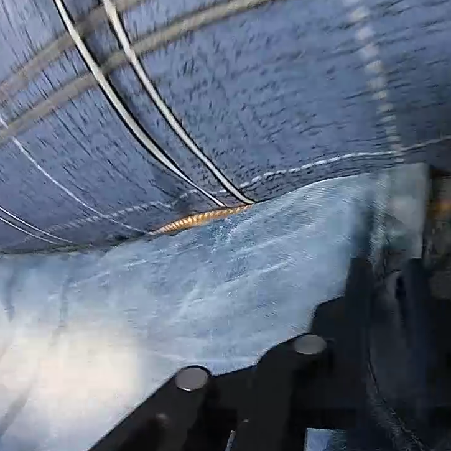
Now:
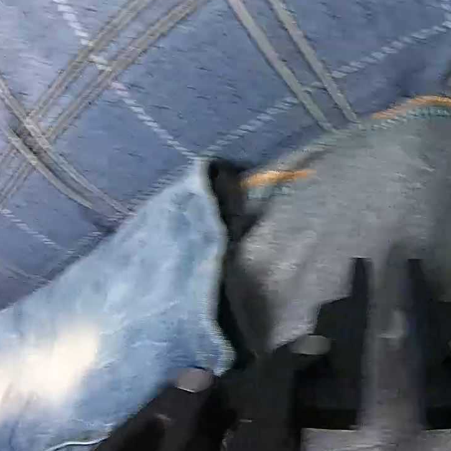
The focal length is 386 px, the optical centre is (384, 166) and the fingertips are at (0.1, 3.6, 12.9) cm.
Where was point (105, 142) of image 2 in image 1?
[262, 84]
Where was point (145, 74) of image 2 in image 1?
[417, 1]
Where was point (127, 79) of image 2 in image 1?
out of view
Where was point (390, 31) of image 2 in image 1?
out of view
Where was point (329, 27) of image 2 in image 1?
out of view
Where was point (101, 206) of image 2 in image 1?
[194, 174]
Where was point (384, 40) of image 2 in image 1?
out of view
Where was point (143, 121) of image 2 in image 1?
[362, 73]
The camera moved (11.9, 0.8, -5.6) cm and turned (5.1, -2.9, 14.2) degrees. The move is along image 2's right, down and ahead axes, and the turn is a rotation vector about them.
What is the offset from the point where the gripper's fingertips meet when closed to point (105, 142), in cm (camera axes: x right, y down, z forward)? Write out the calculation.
Match in image 1: (262, 84)
Lens distortion: too large to triangulate
Depth ≈ 17.3 cm
Right of the camera ≈ -15.5 cm
Down from the camera ≈ -1.3 cm
Offset = (right, down, depth) − fingertips = (-15.5, -1.3, 17.3) − (0.1, 3.6, 12.9) = (-15.6, -4.9, 4.4) cm
Between the fingers? no
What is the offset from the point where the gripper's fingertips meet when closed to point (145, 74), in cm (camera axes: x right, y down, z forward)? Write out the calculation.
Match in image 1: (417, 1)
Lens distortion: too large to triangulate
Depth ≈ 16.0 cm
Right of the camera ≈ -11.8 cm
Down from the camera ≈ -4.6 cm
Offset = (right, down, depth) − fingertips = (-11.8, -4.6, 16.0) − (0.1, 3.6, 12.9) = (-11.9, -8.2, 3.1) cm
Between the fingers? no
